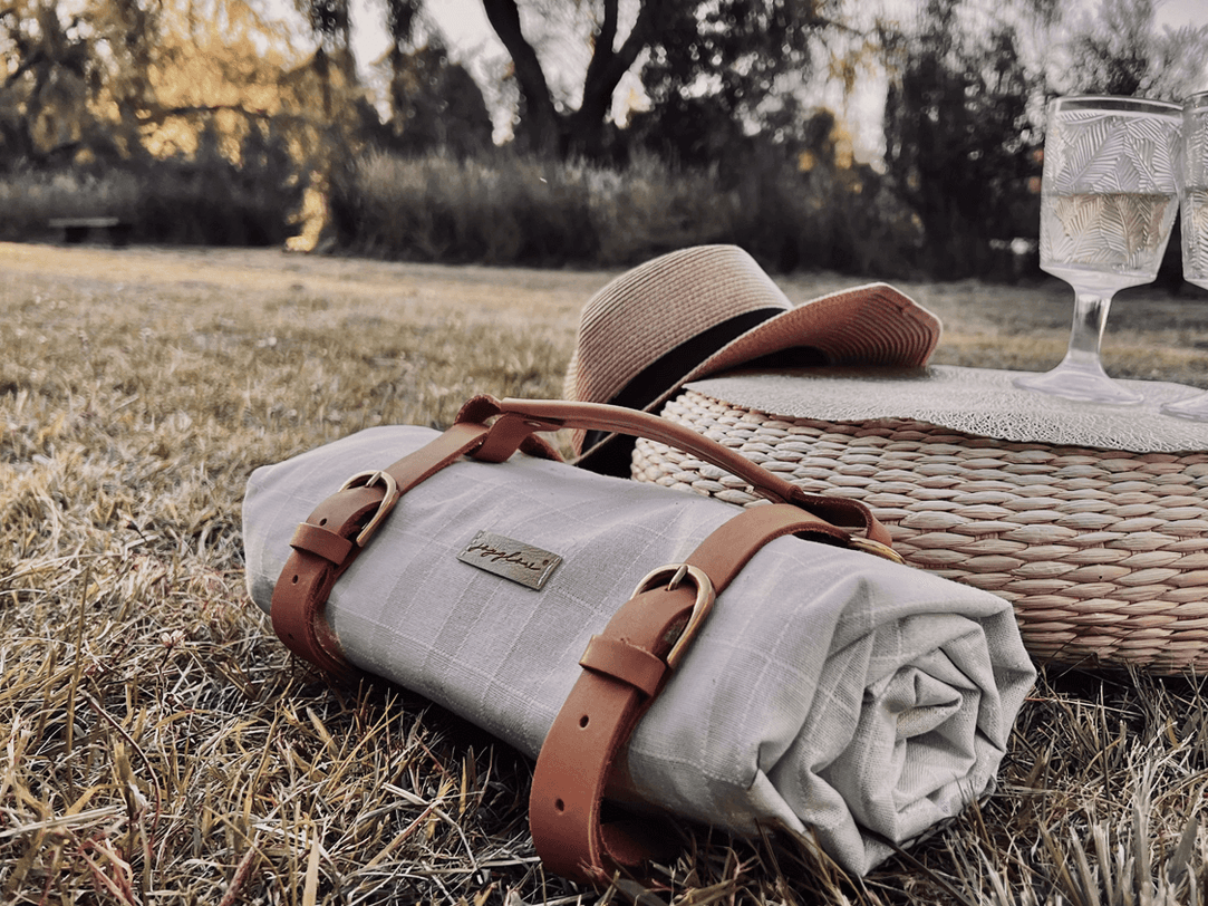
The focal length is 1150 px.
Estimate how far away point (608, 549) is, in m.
0.464
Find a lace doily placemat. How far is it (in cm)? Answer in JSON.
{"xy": [1025, 411], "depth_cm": 57.8}
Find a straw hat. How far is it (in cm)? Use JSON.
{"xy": [724, 334], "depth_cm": 82.3}
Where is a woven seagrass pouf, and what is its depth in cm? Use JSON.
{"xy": [1111, 517], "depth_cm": 53.0}
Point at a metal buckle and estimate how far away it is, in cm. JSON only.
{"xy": [695, 607], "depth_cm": 40.7}
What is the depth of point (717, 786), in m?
0.385
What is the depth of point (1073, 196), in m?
0.619
